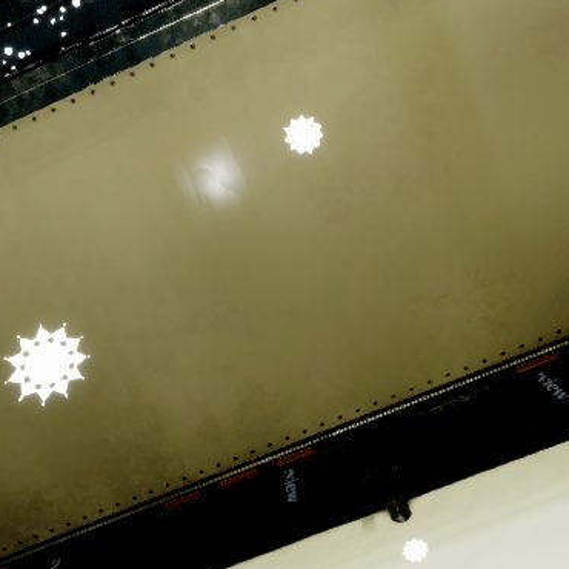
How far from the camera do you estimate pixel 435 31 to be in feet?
8.28

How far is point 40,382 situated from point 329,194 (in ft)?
6.86

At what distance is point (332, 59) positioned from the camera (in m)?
2.53

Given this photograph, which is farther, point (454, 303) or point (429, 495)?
point (429, 495)

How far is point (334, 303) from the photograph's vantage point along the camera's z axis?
303cm

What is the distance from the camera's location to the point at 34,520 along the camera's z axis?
343cm

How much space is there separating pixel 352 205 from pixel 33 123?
1.85 meters

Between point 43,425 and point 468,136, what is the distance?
3.10m

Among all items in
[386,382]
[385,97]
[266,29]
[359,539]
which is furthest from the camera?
[359,539]

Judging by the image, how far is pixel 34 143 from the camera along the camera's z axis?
257 centimetres

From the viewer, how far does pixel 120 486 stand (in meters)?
3.38

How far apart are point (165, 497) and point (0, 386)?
1267 mm

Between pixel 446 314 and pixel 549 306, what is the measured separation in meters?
0.62

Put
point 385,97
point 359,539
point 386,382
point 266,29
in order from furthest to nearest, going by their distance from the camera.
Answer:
point 359,539, point 386,382, point 385,97, point 266,29

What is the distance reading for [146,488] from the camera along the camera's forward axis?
11.1ft

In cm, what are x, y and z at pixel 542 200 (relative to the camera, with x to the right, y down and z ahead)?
(149, -50, 290)

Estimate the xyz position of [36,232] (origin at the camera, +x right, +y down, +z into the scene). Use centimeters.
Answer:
(-144, -30, 275)

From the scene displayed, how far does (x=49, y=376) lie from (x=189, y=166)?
6.24 feet

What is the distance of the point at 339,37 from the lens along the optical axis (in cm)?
250

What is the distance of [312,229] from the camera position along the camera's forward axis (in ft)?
9.40

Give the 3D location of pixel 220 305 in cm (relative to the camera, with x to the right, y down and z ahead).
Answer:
(-39, 11, 299)

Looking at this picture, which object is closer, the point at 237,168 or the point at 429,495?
the point at 237,168

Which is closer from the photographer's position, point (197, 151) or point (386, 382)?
point (197, 151)
